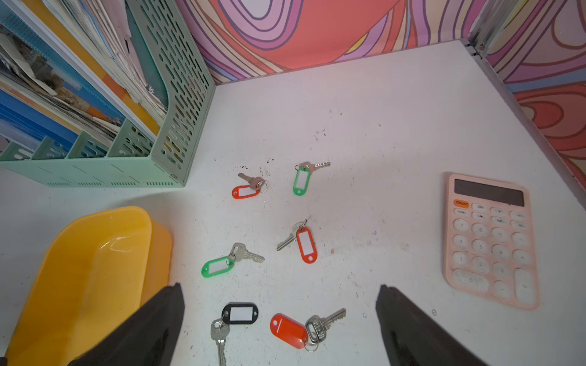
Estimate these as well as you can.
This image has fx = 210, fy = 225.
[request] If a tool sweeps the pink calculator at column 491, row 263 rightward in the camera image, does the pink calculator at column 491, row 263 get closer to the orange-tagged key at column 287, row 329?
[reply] no
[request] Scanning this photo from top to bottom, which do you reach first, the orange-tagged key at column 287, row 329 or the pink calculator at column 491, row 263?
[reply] the pink calculator
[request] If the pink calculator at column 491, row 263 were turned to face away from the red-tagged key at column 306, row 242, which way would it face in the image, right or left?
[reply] right
